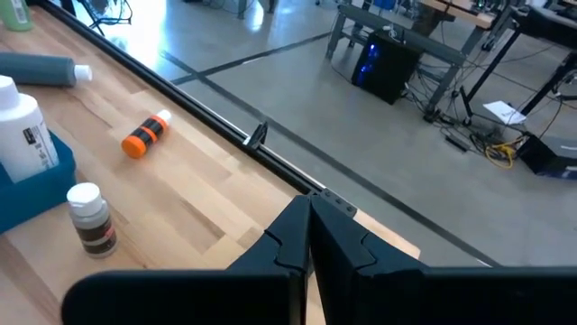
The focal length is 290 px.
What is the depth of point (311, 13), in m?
4.258
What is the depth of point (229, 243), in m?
0.388
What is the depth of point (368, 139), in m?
2.244
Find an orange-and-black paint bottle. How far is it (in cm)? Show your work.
Pixel: (142, 138)
Endpoints: (141, 126), (156, 141)
Apparent span = sqrt((156 - 141)**2 + (141 - 126)**2) = 21 px
Real span ~ 3.2 cm
Distance from the camera = focal length * real span / apparent span = 290 * 3.2 / 21 = 44.2 cm
